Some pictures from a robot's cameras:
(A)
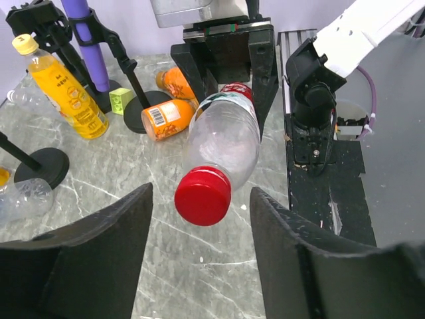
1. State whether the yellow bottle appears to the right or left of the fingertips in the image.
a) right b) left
b
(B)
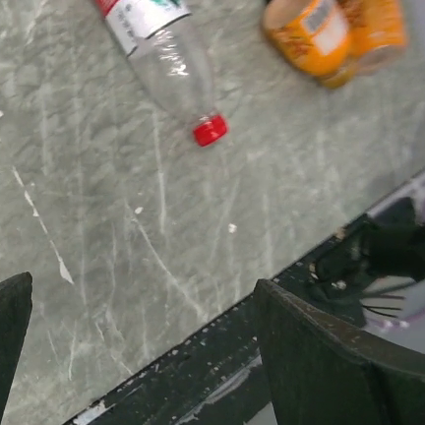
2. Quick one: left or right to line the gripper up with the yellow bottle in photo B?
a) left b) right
b
